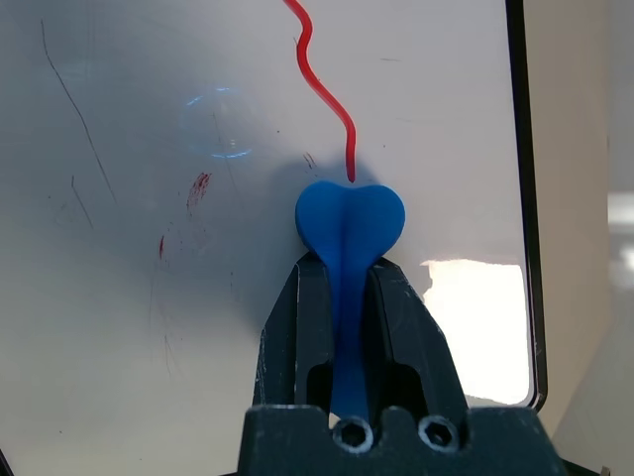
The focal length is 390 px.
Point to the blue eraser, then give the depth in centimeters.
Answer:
(351,223), 11.2 centimeters

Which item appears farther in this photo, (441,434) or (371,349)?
(371,349)

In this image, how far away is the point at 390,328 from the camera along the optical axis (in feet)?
0.278

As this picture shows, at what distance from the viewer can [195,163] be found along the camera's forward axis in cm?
13.1

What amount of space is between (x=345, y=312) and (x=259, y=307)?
0.152 feet

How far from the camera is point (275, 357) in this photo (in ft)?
0.257

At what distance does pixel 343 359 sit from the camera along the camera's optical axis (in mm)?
110

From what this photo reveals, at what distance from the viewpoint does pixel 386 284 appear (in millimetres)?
99

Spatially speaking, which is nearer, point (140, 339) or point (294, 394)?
point (294, 394)

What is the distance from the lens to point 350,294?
0.360ft

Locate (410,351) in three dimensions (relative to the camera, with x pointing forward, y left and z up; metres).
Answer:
(0.079, -0.020, -0.023)

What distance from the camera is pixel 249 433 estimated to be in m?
0.058

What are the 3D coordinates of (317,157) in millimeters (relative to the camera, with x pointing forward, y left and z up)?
(141, -2, 29)

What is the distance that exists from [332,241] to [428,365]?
46 mm

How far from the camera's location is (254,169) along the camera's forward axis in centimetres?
13.7

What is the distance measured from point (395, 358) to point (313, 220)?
4.7cm

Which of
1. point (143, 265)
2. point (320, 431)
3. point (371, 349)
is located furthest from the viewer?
point (143, 265)
